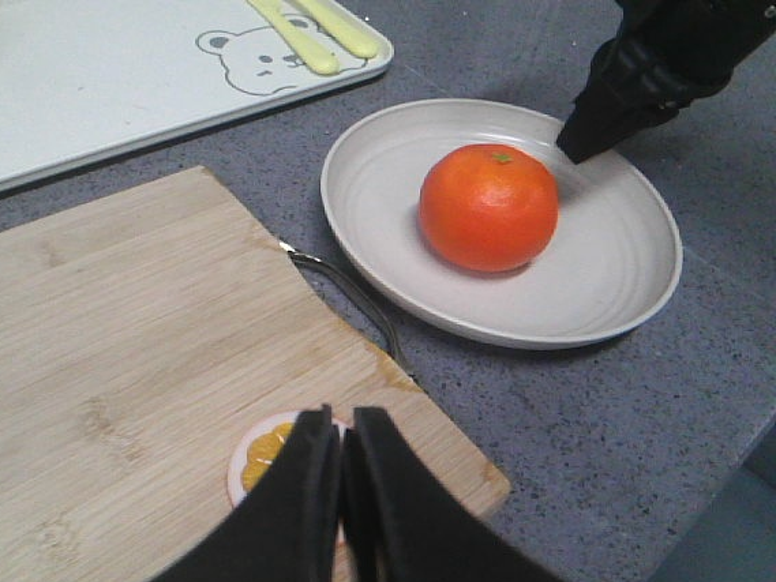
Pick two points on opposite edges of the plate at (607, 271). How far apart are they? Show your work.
Actual size ≈ 19.5 cm
Edge pixels: (322, 171), (679, 278)
Size in the image = √((679 - 322)² + (278 - 171)²) = 373 px
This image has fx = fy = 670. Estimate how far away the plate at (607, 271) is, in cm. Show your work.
Distance = focal length · actual size / size in the image = 670 · 19.5 / 373 = 35.0 cm
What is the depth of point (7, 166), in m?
0.38
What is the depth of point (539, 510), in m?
0.28
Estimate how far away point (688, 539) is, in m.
0.28
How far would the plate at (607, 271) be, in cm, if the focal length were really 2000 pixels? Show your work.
Distance = focal length · actual size / size in the image = 2000 · 19.5 / 373 = 104.6 cm
